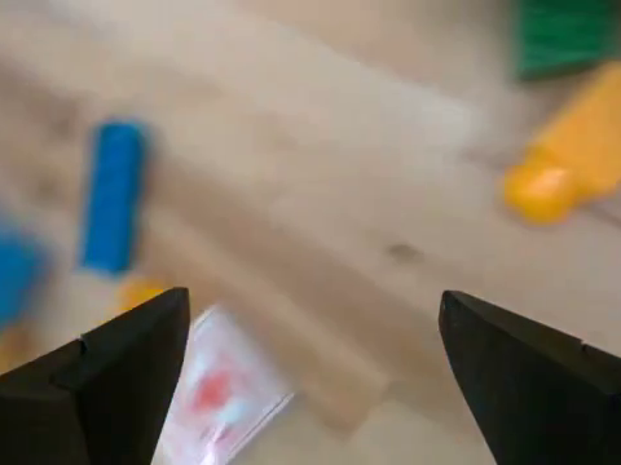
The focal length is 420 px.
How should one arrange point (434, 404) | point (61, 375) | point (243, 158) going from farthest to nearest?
point (243, 158) → point (434, 404) → point (61, 375)

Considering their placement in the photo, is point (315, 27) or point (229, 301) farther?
point (229, 301)

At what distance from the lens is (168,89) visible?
9.97 inches

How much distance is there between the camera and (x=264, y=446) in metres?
0.238

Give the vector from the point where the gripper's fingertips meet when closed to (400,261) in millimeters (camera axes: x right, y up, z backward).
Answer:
(42, 5, -103)

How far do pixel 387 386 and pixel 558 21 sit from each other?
0.176 meters

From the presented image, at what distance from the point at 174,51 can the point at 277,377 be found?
0.664 feet

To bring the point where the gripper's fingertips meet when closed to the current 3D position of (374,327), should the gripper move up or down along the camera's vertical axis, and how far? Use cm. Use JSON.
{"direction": "down", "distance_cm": 2.9}

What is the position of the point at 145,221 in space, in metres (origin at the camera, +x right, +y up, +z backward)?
(-0.106, 0.007, -0.261)

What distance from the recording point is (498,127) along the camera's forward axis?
19.7cm

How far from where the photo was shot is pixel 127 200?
254 mm

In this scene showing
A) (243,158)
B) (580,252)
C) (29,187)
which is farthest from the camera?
(29,187)

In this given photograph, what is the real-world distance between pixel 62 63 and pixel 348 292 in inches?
9.95

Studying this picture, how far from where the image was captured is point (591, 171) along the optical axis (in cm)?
15.9

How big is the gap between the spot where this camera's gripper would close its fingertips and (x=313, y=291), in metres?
0.118

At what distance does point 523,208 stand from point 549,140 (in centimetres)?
2.8

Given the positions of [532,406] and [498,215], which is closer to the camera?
[532,406]

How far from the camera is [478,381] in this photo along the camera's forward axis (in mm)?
92

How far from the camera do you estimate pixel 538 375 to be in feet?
0.247

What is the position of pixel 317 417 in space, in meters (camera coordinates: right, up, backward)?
(0.003, -0.101, -0.228)

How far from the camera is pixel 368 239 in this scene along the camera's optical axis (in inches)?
8.55

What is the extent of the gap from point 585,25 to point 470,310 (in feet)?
0.459

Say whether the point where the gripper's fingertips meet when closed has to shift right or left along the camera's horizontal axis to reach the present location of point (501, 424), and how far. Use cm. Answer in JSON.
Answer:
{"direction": "right", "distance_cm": 3.6}

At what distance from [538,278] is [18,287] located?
0.314 meters

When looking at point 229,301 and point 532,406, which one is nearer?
point 532,406

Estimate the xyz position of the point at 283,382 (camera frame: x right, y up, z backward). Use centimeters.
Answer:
(-1.5, -8.4, -23.3)

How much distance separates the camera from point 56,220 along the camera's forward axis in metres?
0.287
